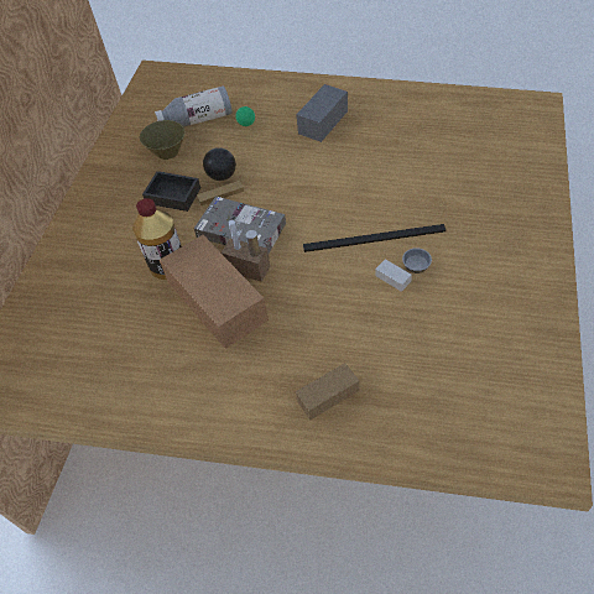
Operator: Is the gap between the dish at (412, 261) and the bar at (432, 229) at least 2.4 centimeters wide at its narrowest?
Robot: Yes
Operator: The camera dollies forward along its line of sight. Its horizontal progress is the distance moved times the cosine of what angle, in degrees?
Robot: 53
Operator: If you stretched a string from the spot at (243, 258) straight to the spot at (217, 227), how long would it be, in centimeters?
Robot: 12.0
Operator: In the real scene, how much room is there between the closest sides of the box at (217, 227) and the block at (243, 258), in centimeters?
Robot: 1.8
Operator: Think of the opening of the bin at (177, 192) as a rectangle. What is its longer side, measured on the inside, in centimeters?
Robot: 8.1
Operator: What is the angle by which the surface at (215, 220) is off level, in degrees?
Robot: 0
